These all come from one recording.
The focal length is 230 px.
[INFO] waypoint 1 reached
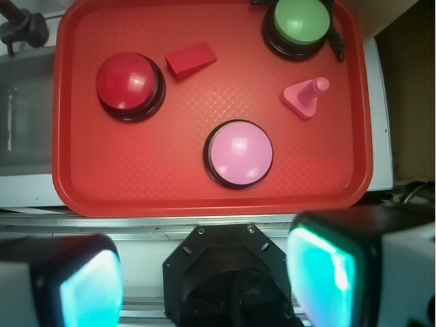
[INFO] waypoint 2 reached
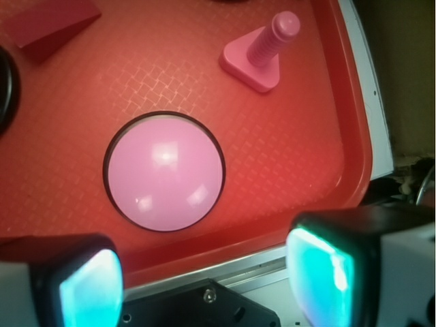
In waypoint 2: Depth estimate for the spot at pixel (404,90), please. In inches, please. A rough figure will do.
~8 in

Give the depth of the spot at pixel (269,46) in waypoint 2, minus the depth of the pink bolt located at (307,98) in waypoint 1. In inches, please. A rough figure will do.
-5 in

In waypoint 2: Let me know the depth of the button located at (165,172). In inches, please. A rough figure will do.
~5 in

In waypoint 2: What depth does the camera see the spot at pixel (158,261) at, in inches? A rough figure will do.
~6 in

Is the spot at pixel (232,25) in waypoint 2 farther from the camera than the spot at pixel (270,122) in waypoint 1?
no

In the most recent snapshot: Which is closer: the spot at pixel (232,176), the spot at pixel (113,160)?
the spot at pixel (113,160)

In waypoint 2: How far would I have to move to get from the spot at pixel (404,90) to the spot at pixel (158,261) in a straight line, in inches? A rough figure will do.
~10 in

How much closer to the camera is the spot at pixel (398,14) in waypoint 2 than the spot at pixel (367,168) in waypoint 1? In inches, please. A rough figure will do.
4 in

